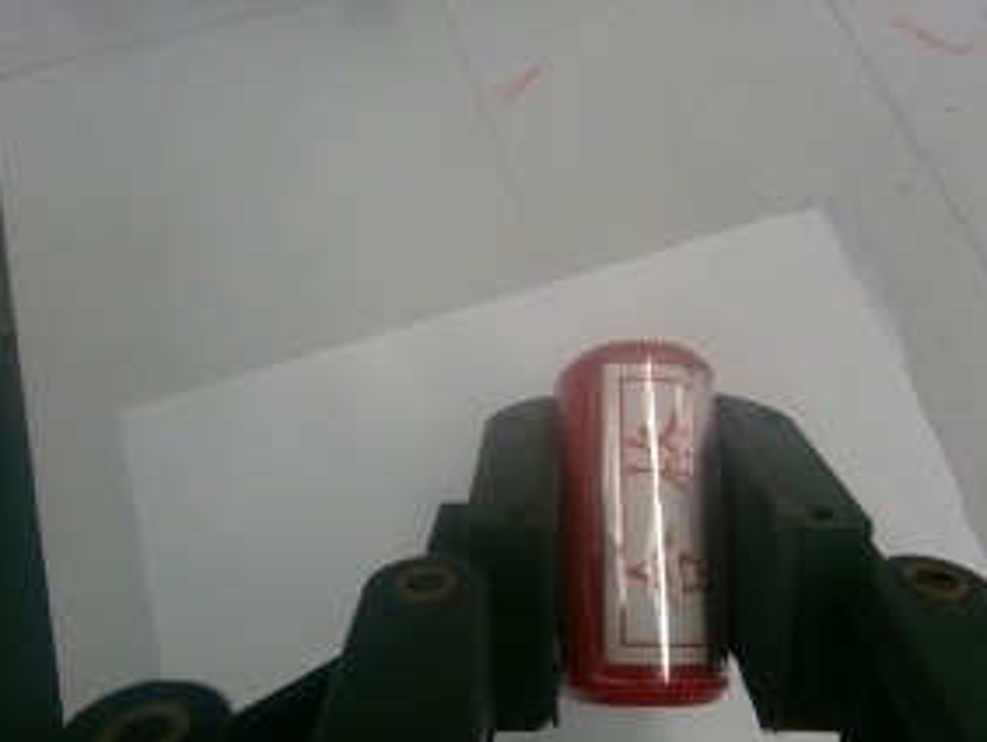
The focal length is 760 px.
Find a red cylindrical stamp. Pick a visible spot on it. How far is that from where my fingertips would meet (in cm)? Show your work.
Where the fingertips would meet: at (625, 463), depth ~ 11.2 cm
Red cylindrical stamp: at (642, 565), depth ~ 8.6 cm
Forward = object depth - fingertip depth = 8.6 - 11.2 = -2.6 cm
Right of the fingertips ~ 0.0 cm
Down from the fingertips ~ 1.0 cm
Total distance = sqrt(forward**2 + right**2 + down**2) = sqrt((-2.6)**2 + 0.0**2 + 1.0**2) = 2.8 cm
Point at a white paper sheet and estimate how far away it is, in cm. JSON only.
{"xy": [302, 463], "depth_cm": 14.5}
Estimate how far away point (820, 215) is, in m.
0.166
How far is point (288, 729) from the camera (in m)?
0.066
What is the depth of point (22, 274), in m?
0.157
